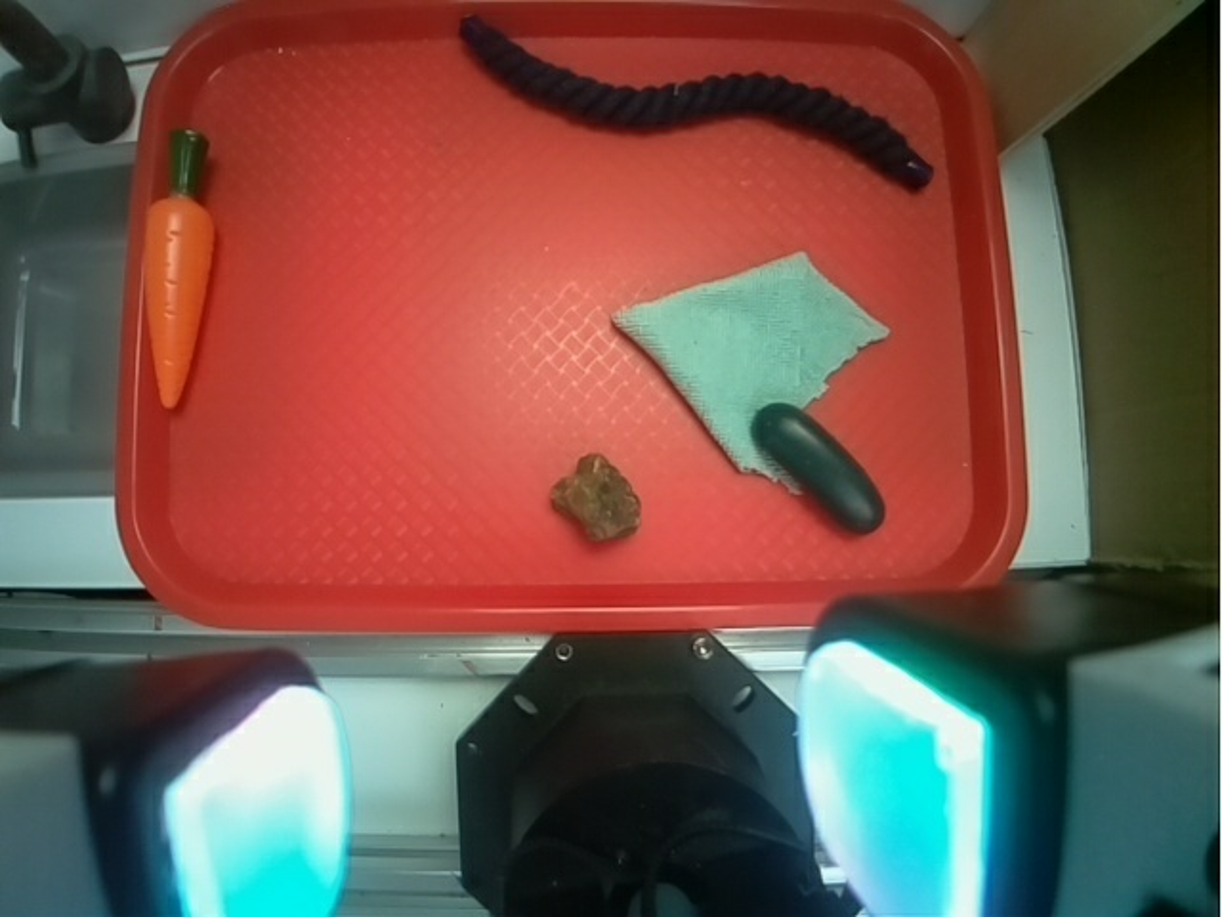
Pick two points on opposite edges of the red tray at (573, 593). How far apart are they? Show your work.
Physical span ≈ 41.5 cm
Edge pixels: (125, 316), (1012, 316)
Span in the image = 1012 - 125 = 887 px
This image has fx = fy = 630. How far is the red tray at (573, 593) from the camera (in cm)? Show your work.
Distance = focal length * physical span / span in the image = 630 * 41.5 / 887 = 29.5 cm
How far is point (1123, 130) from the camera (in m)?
0.268
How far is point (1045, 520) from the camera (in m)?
0.299
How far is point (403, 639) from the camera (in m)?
0.282
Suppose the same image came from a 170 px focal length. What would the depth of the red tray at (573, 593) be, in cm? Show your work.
Distance = focal length * physical span / span in the image = 170 * 41.5 / 887 = 8.0 cm
